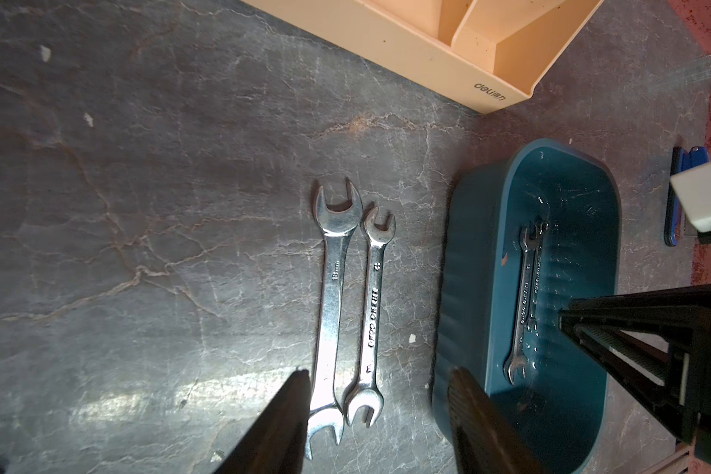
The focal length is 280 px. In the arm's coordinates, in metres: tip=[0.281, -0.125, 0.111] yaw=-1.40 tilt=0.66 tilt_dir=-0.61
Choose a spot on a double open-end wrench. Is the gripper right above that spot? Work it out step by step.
Double open-end wrench: pixel (337, 223)
Spot straight below the gripper: (306, 304)
Error right in the image ≈ 0.021 m
Error up in the image ≈ 0.050 m
Image right, in the arm's axes = (cos(yaw), sin(yaw)) = (cos(-1.40), sin(-1.40)) = (0.170, -0.985)
Image up, in the arm's axes = (-sin(yaw), cos(yaw)) = (0.985, 0.170)
Move = error right × image right + error up × image up = 0.021 × (0.170, -0.985) + 0.050 × (0.985, 0.170) = (0.053, -0.012) m
New position = tip + move = (0.281, -0.125) + (0.053, -0.012) = (0.334, -0.137) m
Length of the move = √(0.053² + (-0.012)²) = 0.054 m
Lined up (within 0.02 m)? 0.054 ≥ 0.02, so no
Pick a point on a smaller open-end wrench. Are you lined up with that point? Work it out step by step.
Smaller open-end wrench: pixel (364, 396)
Spot straight below the gripper: (306, 304)
Error right in the image ≈ 0.041 m
Error up in the image ≈ -0.069 m
Image right, in the arm's axes = (cos(yaw), sin(yaw)) = (cos(-1.40), sin(-1.40)) = (0.170, -0.985)
Image up, in the arm's axes = (-sin(yaw), cos(yaw)) = (0.985, 0.170)
Move = error right × image right + error up × image up = 0.041 × (0.170, -0.985) + (-0.069) × (0.985, 0.170) = (-0.061, -0.052) m
New position = tip + move = (0.281, -0.125) + (-0.061, -0.052) = (0.220, -0.177) m
Length of the move = √((-0.061)² + (-0.052)²) = 0.080 m
Lined up (within 0.02 m)? 0.080 ≥ 0.02, so no
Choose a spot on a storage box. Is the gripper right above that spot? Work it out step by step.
Storage box: pixel (474, 38)
Spot straight below the gripper: (306, 304)
Error right in the image ≈ 0.143 m
Error up in the image ≈ 0.199 m
Image right, in the arm's axes = (cos(yaw), sin(yaw)) = (cos(-1.40), sin(-1.40)) = (0.170, -0.985)
Image up, in the arm's axes = (-sin(yaw), cos(yaw)) = (0.985, 0.170)
Move = error right × image right + error up × image up = 0.143 × (0.170, -0.985) + 0.199 × (0.985, 0.170) = (0.220, -0.107) m
New position = tip + move = (0.281, -0.125) + (0.220, -0.107) = (0.501, -0.232) m
Length of the move = √(0.220² + (-0.107)²) = 0.245 m
Lined up (within 0.02 m)? 0.245 ≥ 0.02, so no
